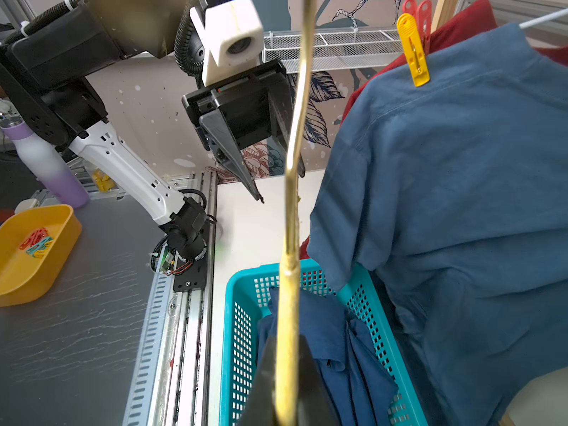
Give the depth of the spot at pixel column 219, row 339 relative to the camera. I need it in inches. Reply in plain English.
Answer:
Measured from the camera, the spot at pixel column 219, row 339 is 19.2in away.
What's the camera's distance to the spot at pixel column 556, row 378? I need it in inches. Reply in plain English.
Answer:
The spot at pixel column 556, row 378 sits 16.6in from the camera.
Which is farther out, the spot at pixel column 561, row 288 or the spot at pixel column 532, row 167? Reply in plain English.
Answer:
Of the pair the spot at pixel column 561, row 288 and the spot at pixel column 532, row 167, the one farther out is the spot at pixel column 561, row 288.
